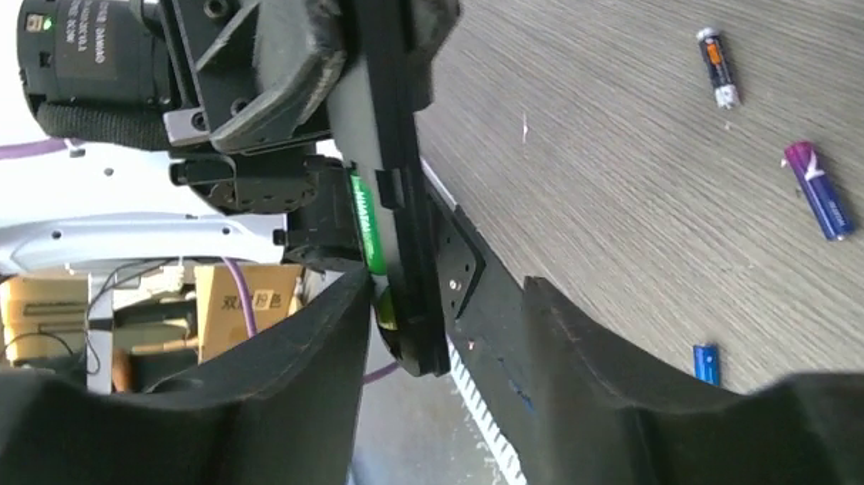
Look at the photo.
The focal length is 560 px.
forward reach from fingertips to the purple battery at (831, 215) (cm) = 6
required lateral move for the purple battery at (831, 215) = right
